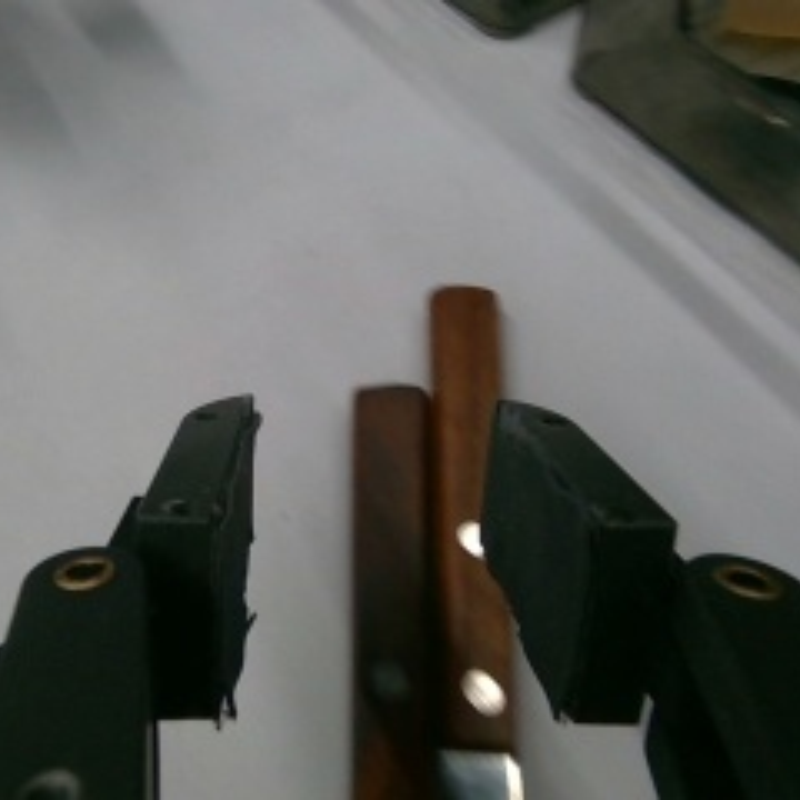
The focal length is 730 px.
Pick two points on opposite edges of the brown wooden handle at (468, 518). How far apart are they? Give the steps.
True size ≈ 9.5 cm
Edges: (459, 287), (478, 747)
Size in pixels = √((478 - 459)² + (747 - 287)²) = 460 px
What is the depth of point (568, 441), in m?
0.083
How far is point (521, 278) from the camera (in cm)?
17.8
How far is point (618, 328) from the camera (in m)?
0.167
